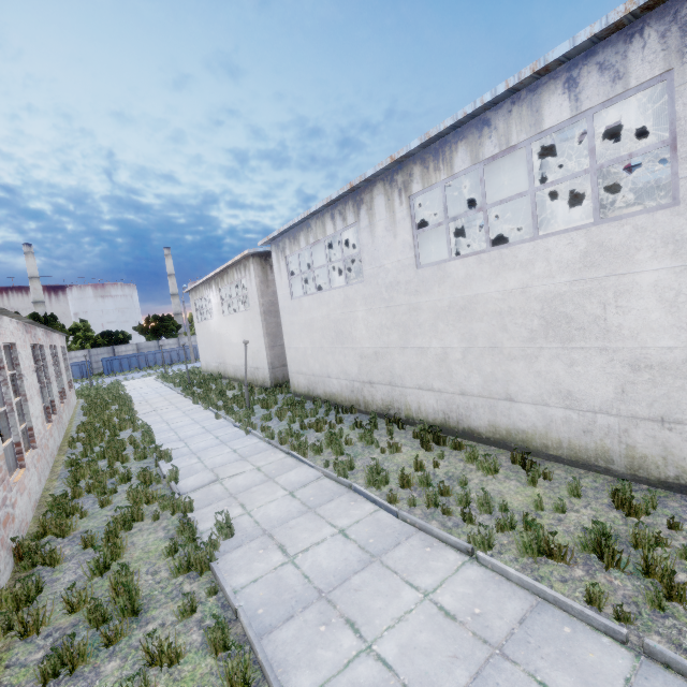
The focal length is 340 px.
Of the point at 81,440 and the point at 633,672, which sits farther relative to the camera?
the point at 81,440

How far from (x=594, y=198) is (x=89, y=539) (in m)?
11.7

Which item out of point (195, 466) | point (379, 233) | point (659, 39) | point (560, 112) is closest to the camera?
point (659, 39)

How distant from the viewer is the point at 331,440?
395 inches

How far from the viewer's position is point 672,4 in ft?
17.2

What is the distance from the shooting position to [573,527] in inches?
218

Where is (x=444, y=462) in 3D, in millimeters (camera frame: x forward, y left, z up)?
(8383, -2476, -2895)

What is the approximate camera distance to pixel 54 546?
690 cm

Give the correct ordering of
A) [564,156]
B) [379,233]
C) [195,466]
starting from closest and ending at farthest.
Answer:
1. [195,466]
2. [379,233]
3. [564,156]

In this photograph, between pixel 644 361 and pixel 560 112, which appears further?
pixel 560 112

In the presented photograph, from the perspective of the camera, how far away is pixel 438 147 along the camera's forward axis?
8.85 metres

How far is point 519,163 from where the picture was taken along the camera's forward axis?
12750 millimetres

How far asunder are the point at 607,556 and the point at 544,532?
72cm

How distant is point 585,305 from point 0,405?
43.7ft

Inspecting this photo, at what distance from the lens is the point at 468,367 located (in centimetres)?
912

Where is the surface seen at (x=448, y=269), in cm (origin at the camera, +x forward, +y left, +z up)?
(917, -279, 196)

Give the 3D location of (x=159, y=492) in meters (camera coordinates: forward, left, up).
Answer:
(8.76, 4.69, -3.79)

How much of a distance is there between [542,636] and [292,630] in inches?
116

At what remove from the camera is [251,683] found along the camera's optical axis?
146 inches

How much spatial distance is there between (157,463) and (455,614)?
9441mm

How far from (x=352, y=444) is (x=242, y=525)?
4141mm

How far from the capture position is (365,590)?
481cm

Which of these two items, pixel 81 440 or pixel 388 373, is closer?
pixel 388 373
